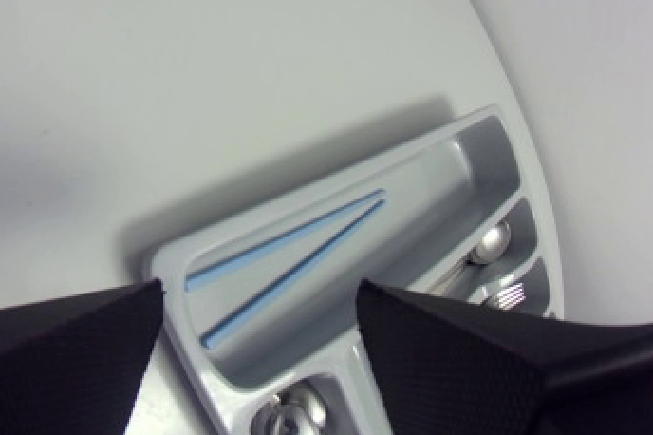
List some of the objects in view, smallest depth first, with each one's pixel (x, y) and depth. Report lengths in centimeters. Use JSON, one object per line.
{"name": "silver metal spoon", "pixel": [496, 240], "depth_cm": 37.3}
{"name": "silver metal fork", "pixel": [509, 297], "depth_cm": 37.6}

